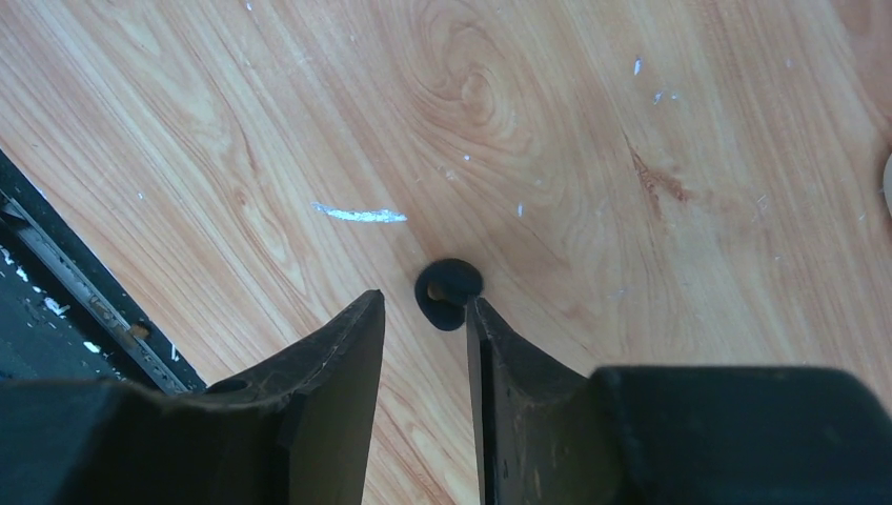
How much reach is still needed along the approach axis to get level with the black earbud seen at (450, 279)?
around 14 millimeters
